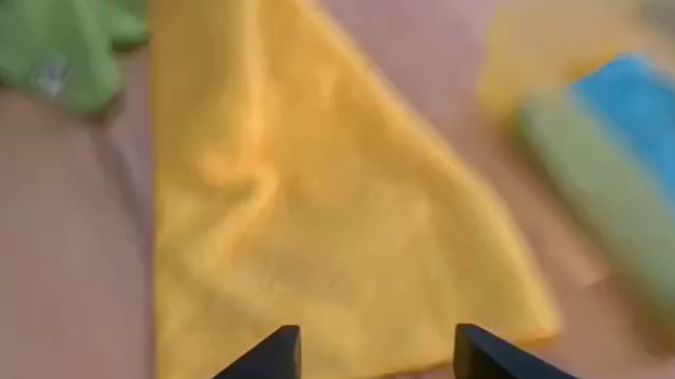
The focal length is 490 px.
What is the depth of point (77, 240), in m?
0.272
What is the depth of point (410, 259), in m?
0.292
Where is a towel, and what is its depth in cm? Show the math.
Position in the image: (299, 247)
Opposite edges: (154, 195), (493, 188)
Apparent size = √((493 - 154)² + (195 - 188)²) = 339 px
True size ≈ 21.8 cm
Distance from the camera = focal length × true size / apparent size = 490 × 21.8 / 339 = 31.5 cm
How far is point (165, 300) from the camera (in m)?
0.261
